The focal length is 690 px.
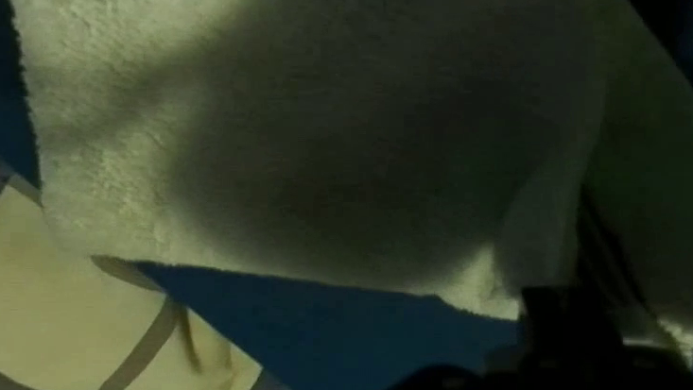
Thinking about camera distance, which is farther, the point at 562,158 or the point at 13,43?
the point at 13,43

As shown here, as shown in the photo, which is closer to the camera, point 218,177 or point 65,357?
point 218,177

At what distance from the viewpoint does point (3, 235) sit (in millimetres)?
274

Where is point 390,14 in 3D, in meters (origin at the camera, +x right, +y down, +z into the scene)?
(0.011, -0.043, 0.169)

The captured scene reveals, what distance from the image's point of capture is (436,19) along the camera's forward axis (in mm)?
167

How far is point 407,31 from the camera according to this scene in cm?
16.9

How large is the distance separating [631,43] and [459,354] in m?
0.147

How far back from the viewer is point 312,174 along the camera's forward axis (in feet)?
0.595

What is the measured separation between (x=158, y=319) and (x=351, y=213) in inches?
5.68

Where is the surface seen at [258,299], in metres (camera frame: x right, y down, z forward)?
(-0.032, 0.040, 0.265)

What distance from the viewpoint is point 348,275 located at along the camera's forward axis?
18.5cm

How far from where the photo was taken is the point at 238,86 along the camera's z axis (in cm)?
17.8

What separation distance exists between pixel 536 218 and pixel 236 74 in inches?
3.19

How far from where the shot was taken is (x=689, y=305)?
163 mm

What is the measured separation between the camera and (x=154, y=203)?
0.188m

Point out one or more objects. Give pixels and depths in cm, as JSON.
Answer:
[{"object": "towel", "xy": [358, 116], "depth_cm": 17.7}]

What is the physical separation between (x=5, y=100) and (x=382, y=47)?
0.409 ft

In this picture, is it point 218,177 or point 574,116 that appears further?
point 218,177
